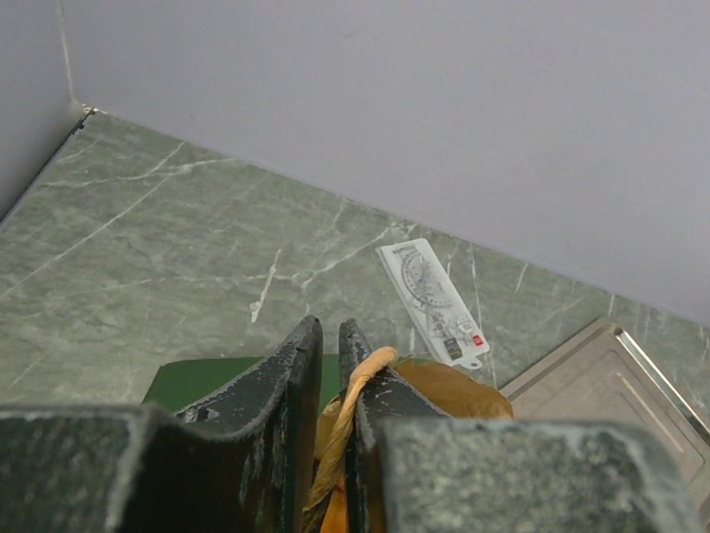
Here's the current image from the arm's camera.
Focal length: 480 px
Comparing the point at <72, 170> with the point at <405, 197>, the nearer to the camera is the point at <72, 170>.
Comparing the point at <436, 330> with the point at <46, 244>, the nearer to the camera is the point at <46, 244>.
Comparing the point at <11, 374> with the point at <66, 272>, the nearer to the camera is the point at <11, 374>.
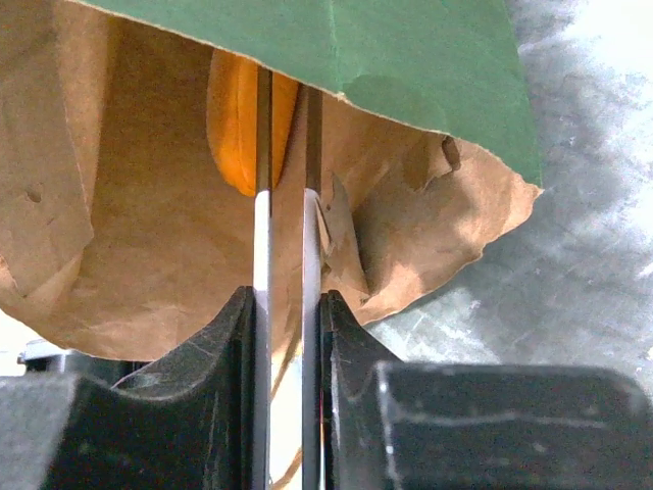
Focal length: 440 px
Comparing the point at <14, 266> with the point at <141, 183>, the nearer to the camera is the point at <14, 266>.
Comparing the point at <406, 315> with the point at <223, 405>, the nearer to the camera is the point at <223, 405>.
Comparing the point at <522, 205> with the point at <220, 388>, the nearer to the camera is the point at <220, 388>.
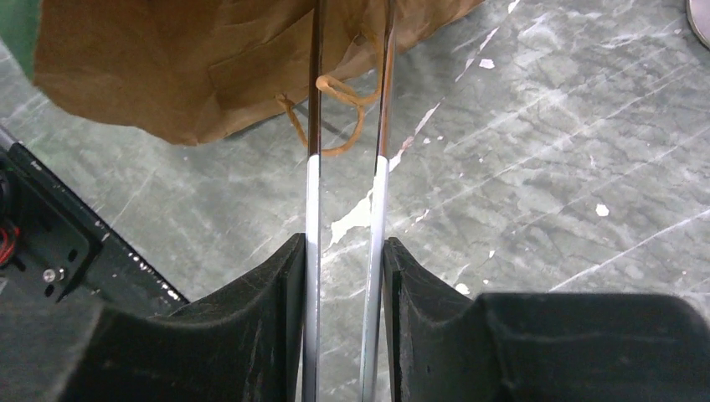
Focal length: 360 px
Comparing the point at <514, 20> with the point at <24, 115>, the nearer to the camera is the point at <514, 20>.
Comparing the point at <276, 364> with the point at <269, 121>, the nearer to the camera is the point at <276, 364>.
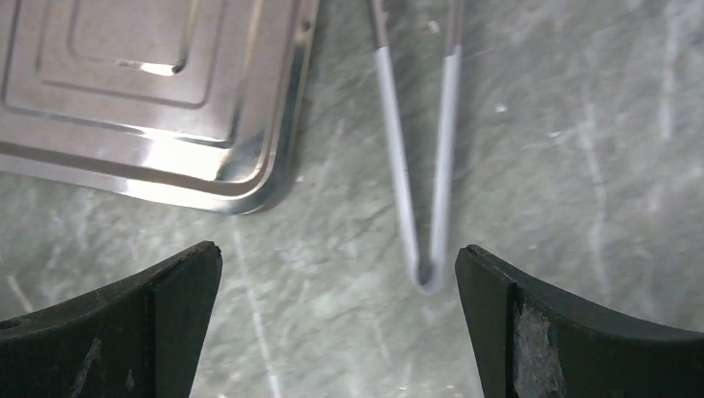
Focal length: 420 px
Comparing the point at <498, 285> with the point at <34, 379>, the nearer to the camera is the point at <34, 379>.
